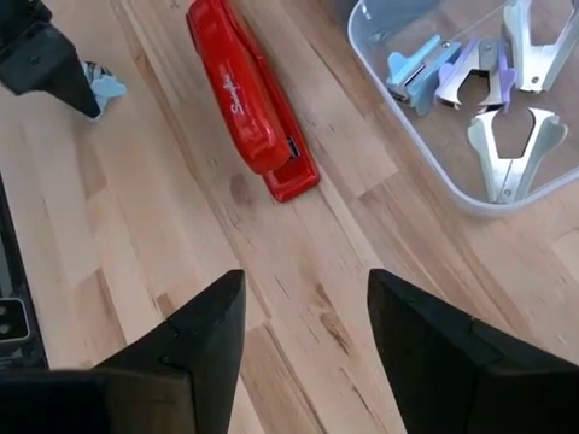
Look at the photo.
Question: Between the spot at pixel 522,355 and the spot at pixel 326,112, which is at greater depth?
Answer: the spot at pixel 326,112

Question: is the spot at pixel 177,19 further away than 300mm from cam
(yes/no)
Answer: yes

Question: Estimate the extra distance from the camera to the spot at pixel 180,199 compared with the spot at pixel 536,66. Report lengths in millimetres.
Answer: 101mm

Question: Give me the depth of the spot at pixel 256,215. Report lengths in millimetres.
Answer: 307mm

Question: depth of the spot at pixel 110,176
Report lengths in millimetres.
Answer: 371mm

